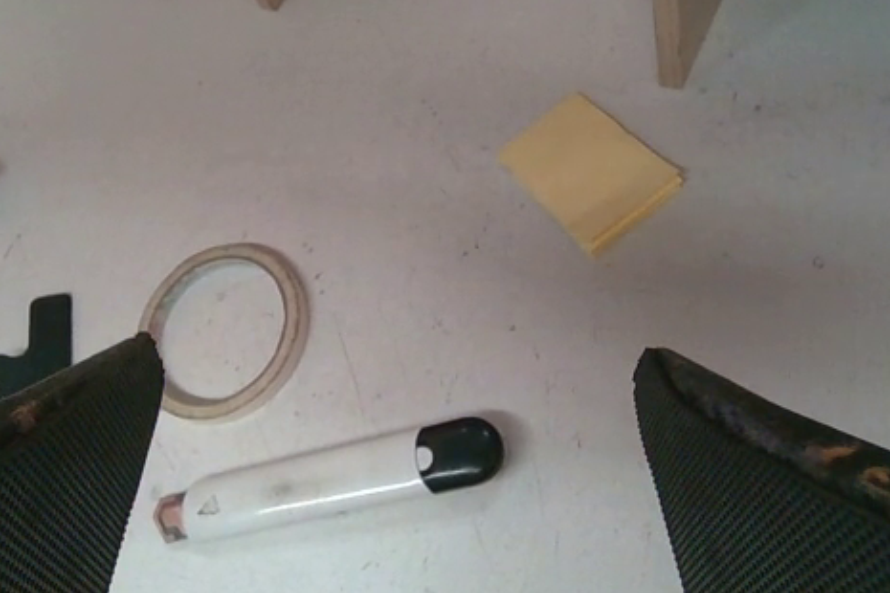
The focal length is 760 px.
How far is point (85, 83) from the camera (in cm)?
50.4
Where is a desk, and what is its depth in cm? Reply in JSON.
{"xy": [427, 18], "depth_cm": 42.7}
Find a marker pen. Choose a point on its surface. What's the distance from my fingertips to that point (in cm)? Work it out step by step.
Where the fingertips would meet: pixel (397, 360), depth ~ 14.9 cm
Marker pen: pixel (322, 483), depth ~ 31.7 cm
Ahead = object depth - fingertip depth = 31.7 - 14.9 = 16.8 cm
Right of the fingertips ~ -3.3 cm
Down from the fingertips ~ 7.1 cm
Straight-line distance = sqrt(ahead**2 + right**2 + down**2) = sqrt(16.8**2 + (-3.3)**2 + 7.1**2) = 18.5 cm
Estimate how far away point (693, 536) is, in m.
0.121
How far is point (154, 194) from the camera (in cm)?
44.1
